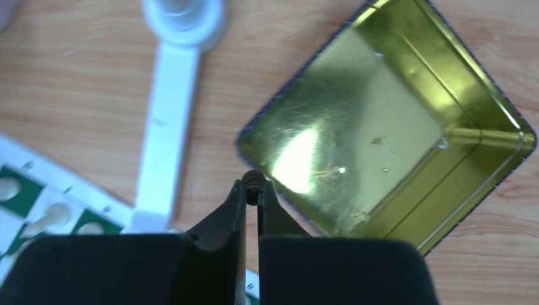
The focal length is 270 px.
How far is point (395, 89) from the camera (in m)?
0.245
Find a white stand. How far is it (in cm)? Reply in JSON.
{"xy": [185, 21], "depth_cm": 19.3}
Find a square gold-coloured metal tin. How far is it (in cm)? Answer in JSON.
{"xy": [388, 138], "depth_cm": 25.1}
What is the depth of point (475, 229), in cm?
27.4
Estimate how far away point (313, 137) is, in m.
0.244
